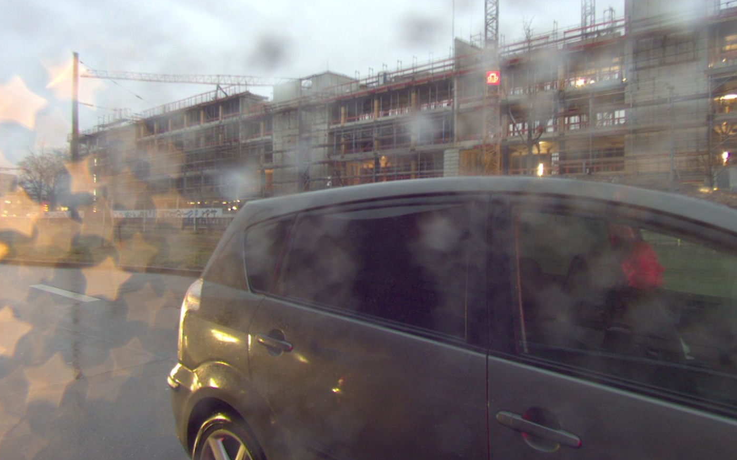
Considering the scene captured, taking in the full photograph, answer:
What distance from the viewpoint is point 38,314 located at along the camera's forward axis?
7862 mm

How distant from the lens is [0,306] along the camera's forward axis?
866cm

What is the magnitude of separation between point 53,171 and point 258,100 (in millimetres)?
51093

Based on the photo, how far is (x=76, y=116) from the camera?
2700 centimetres

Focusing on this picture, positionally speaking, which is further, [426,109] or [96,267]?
[426,109]

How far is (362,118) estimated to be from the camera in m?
61.6

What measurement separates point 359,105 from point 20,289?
5708cm

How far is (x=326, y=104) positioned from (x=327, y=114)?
1.31m

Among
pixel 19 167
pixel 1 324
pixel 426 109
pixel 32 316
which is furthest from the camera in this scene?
pixel 426 109

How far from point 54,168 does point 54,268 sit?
19.2 m

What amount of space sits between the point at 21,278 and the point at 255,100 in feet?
231

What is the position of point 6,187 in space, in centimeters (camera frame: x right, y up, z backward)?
(-2582, 295, -3743)

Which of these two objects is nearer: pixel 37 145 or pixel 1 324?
pixel 1 324

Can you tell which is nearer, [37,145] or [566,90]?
[566,90]

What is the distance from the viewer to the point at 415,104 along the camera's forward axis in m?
56.6

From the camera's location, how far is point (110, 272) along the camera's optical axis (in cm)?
1325

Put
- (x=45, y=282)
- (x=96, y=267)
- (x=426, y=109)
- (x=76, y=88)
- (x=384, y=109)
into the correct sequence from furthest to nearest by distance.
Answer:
1. (x=384, y=109)
2. (x=426, y=109)
3. (x=76, y=88)
4. (x=96, y=267)
5. (x=45, y=282)

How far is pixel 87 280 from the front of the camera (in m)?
11.7

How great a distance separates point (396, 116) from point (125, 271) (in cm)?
4742

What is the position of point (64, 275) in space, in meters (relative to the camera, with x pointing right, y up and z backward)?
(-7.31, -1.07, -12.71)

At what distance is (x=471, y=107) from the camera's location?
51.6 meters

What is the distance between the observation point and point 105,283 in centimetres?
1086

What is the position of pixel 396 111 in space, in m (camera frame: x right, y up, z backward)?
(3.22, 12.87, -58.10)
